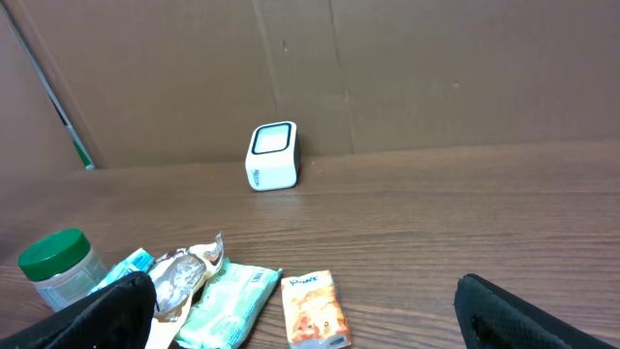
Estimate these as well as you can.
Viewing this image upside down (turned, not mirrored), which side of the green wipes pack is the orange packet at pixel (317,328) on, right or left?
left
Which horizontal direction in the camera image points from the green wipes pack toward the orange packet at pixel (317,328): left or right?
right
